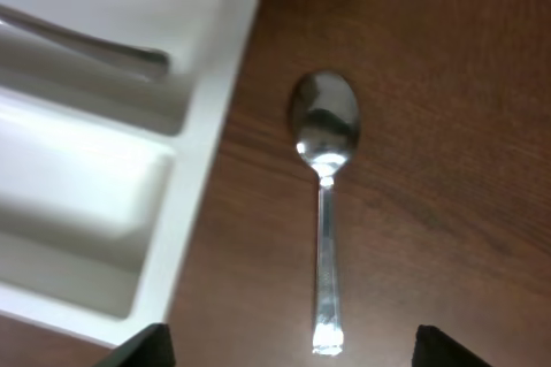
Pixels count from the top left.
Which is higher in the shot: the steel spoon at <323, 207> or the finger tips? The steel spoon at <323, 207>.
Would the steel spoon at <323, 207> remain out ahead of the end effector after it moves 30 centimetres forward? No.
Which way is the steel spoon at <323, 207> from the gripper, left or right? Right.
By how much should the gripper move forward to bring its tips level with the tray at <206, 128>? About 4.7 inches.
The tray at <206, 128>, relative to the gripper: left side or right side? Left.
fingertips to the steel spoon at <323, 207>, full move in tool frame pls Right by 0.9 inches, then down by 1.3 inches, then forward by 6.0 inches.
